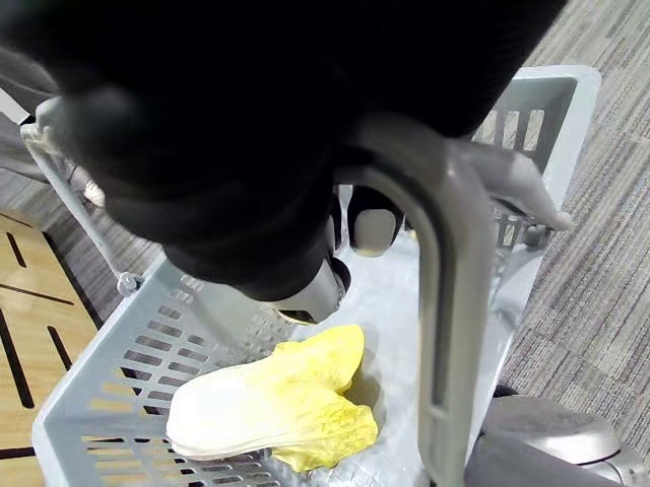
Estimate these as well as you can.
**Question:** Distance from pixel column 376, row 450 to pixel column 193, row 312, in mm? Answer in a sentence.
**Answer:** The segment joining pixel column 193, row 312 and pixel column 376, row 450 has a length of 238 mm.

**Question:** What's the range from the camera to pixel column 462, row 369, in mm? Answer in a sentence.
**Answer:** In this image, the depth of pixel column 462, row 369 is roughly 76 mm.

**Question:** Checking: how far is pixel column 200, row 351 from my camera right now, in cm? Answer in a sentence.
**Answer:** The distance from the camera to pixel column 200, row 351 is 35.2 cm.

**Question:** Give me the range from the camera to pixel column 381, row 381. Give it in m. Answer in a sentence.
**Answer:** From the viewpoint of this photo, pixel column 381, row 381 is 0.331 m away.

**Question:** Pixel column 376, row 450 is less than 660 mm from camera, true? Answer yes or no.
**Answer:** Yes

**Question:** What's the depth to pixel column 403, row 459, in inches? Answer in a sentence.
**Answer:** The camera sees pixel column 403, row 459 at a depth of 11.5 in.

